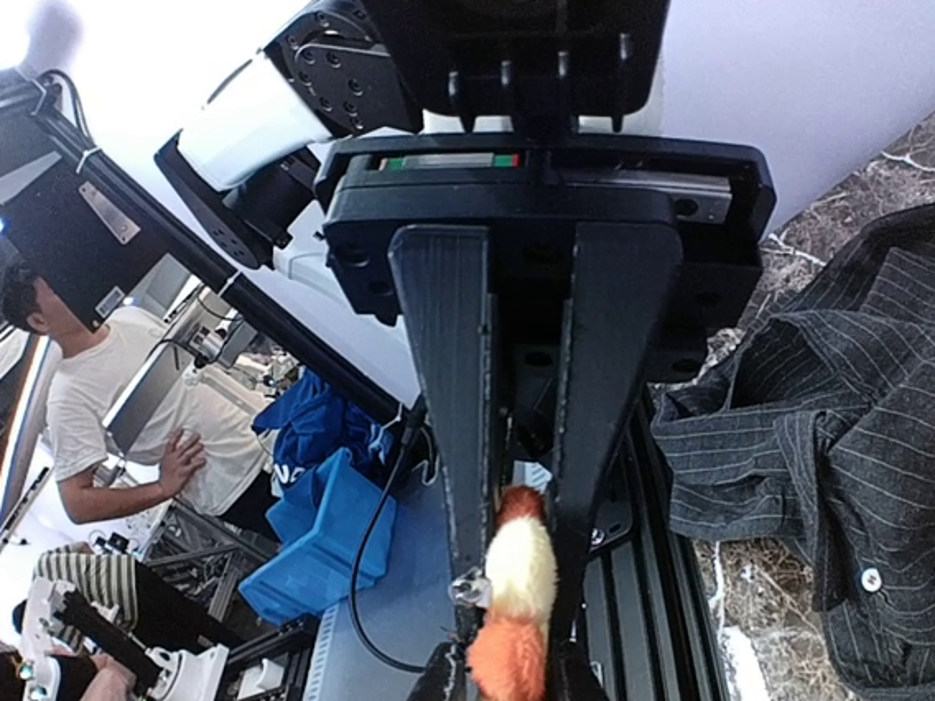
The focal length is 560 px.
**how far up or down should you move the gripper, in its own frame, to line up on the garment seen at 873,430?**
Go 2.6 cm down.

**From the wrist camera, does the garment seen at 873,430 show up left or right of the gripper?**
Going by the photo, right.

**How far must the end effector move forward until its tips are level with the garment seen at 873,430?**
Roughly 12.1 cm ahead of the tips.

